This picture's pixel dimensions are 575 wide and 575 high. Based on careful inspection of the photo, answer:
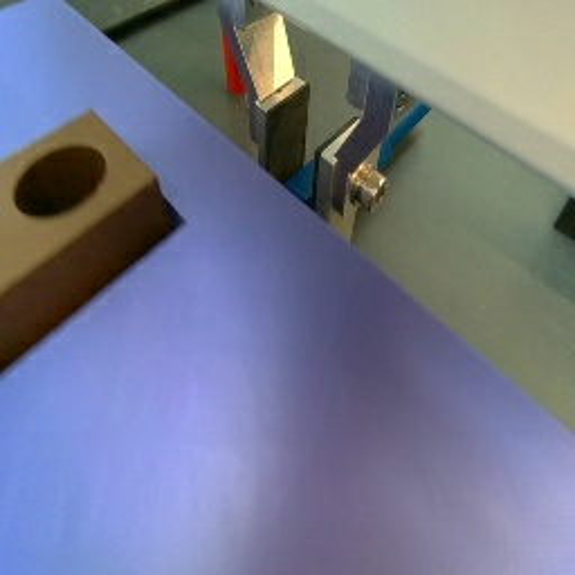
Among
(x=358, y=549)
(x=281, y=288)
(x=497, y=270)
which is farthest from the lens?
(x=497, y=270)

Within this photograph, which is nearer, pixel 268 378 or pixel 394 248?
pixel 268 378

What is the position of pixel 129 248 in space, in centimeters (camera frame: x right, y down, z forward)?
(-3.4, -0.7, 7.9)

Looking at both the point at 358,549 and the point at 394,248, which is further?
the point at 394,248

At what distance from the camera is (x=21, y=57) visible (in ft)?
0.405

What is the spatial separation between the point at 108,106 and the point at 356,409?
3.94 inches

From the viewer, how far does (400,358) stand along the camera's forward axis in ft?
0.219

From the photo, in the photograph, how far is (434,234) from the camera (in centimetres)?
15.7

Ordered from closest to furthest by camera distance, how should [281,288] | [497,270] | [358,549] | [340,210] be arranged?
[358,549]
[281,288]
[340,210]
[497,270]

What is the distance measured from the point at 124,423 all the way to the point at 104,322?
0.018 metres

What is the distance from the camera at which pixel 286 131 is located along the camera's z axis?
14.0cm

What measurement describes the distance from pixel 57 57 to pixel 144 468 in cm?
12.1

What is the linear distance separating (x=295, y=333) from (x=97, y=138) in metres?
0.059

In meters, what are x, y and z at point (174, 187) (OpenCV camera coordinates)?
(-0.027, -0.020, 0.090)

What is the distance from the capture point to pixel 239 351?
0.067 m

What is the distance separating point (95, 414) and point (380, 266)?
11.7 cm

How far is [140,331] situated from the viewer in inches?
2.74

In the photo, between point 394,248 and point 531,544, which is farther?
point 394,248

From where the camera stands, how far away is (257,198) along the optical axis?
0.288 ft

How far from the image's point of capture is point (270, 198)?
8.8cm

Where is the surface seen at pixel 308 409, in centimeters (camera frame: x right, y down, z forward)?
(0.5, 1.6, 6.2)

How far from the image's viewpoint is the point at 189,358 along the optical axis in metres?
0.067

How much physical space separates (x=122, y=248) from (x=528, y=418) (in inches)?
3.30
